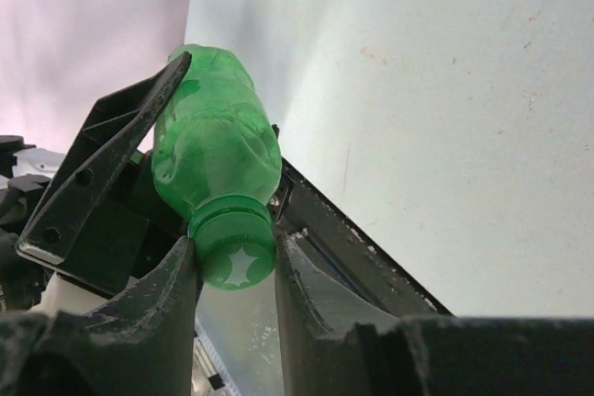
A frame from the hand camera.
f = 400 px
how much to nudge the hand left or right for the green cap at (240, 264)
right by 0.1 cm

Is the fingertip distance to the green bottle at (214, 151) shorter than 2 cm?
no

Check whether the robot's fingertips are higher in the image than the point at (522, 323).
yes

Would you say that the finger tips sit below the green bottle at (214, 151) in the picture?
yes

